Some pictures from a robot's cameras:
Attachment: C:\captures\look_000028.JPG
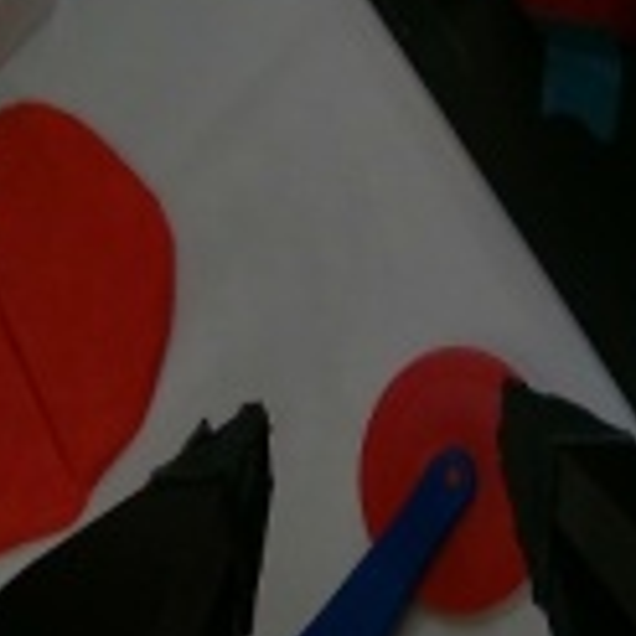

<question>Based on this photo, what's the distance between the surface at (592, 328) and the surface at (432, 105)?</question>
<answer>6.9cm.</answer>
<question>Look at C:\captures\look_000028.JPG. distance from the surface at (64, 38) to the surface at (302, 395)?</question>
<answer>13.7cm.</answer>
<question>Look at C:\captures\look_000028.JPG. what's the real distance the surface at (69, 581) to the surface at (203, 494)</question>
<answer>2.3cm.</answer>
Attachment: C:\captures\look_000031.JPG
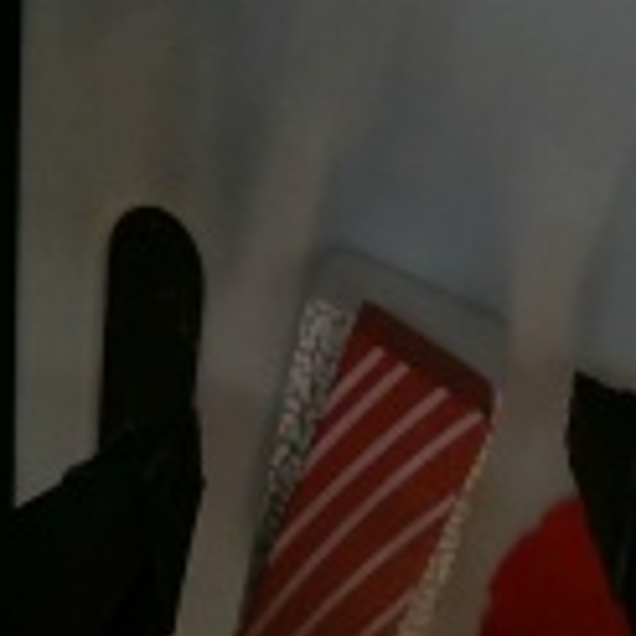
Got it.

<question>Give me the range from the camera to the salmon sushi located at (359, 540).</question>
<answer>15.0cm.</answer>
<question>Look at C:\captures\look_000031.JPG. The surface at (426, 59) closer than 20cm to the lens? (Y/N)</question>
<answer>Y.</answer>
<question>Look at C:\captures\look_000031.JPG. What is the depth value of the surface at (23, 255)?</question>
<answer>17.3cm.</answer>
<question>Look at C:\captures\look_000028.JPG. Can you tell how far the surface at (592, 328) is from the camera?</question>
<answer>21.7cm.</answer>
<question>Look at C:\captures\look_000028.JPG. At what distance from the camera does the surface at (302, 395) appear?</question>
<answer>23.8cm.</answer>
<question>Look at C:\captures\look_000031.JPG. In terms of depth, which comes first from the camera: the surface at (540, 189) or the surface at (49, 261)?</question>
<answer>The surface at (540, 189).</answer>
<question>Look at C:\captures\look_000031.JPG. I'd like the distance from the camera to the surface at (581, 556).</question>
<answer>15.3cm.</answer>
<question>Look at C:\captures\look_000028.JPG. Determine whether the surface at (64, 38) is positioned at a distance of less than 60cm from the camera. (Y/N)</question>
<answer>Y.</answer>
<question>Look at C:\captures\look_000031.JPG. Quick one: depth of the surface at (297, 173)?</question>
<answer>14.7cm.</answer>
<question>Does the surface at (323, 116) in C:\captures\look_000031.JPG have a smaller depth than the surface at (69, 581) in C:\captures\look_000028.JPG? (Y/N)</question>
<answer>N.</answer>
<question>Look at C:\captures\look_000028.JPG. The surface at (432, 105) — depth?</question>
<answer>24.2cm.</answer>
